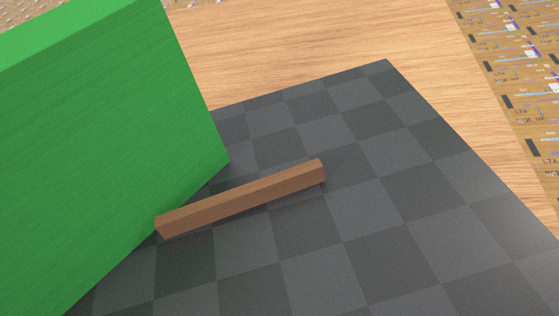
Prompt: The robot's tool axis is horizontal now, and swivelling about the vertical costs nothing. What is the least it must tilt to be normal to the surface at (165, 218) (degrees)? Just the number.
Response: 90

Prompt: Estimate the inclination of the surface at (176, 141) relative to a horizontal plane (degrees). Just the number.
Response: 90

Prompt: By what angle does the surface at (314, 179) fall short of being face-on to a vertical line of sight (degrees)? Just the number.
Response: 90

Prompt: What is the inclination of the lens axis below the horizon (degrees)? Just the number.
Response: 44

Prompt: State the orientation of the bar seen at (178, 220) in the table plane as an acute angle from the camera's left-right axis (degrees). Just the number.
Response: 16

